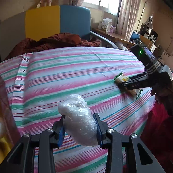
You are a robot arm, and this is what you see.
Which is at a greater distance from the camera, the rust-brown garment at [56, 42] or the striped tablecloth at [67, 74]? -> The rust-brown garment
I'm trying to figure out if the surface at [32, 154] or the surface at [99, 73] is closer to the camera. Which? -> The surface at [32, 154]
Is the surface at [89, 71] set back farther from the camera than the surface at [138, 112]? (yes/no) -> Yes
